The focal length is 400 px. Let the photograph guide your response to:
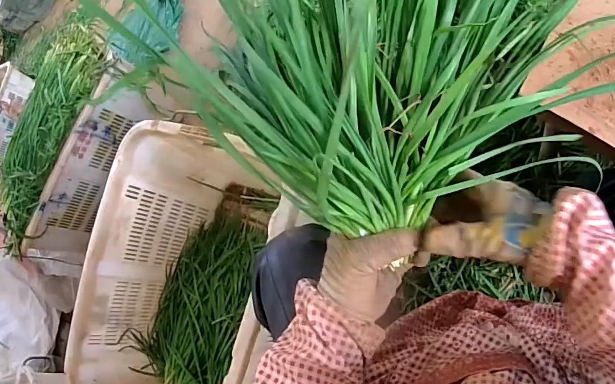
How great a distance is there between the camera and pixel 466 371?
1.068ft

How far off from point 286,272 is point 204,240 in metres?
0.596

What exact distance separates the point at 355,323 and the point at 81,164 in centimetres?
100.2

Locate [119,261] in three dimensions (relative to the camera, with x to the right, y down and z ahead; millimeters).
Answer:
(-445, 159, 861)

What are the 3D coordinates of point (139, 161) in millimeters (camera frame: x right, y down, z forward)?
(-382, -71, 854)

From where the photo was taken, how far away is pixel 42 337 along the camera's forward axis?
116.2 centimetres

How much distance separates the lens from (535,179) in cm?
72.4

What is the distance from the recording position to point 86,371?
0.795 metres

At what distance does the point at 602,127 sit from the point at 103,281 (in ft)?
3.227

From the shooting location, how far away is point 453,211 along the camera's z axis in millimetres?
375

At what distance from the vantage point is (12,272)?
1.269m

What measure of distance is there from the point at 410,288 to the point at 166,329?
2.047 feet

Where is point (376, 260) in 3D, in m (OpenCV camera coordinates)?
(0.056, 0.056, 0.320)

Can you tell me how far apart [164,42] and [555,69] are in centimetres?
131.7

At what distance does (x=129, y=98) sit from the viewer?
1.022 meters

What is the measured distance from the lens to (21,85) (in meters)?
1.503

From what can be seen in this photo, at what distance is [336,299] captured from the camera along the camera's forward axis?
1.100 ft

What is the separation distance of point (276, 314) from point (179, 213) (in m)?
0.606
